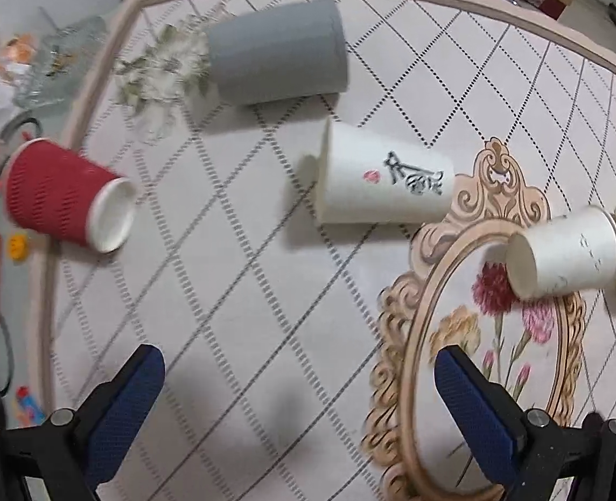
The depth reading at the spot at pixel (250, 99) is 0.251 m.
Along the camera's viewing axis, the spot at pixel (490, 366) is 0.234 m out.
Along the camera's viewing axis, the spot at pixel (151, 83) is 0.289 m out.
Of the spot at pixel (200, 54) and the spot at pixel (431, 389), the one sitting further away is the spot at pixel (200, 54).
